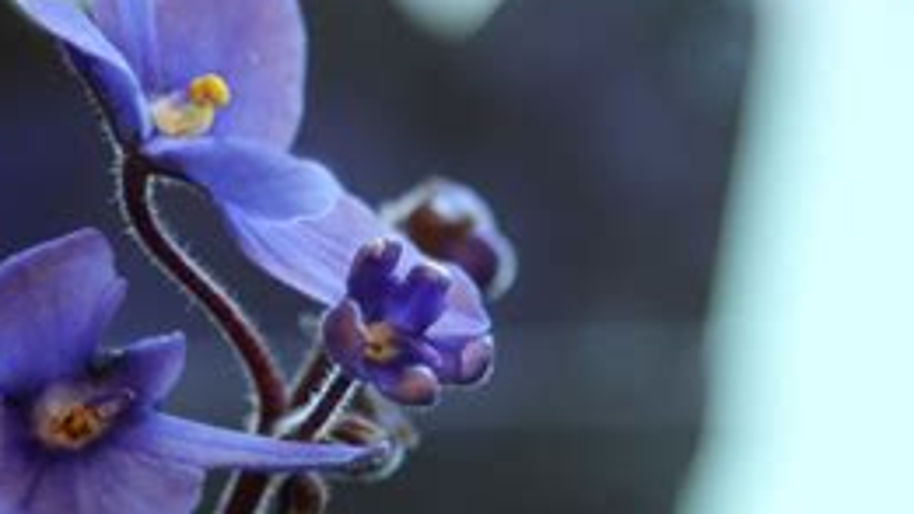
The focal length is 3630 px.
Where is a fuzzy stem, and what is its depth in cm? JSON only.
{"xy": [201, 291], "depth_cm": 28.0}
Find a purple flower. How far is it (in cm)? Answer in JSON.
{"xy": [68, 414], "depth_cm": 25.9}
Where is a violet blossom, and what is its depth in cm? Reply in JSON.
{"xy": [194, 64], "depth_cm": 29.2}
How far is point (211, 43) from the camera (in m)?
0.29
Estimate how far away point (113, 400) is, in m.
0.26
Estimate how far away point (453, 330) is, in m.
0.27
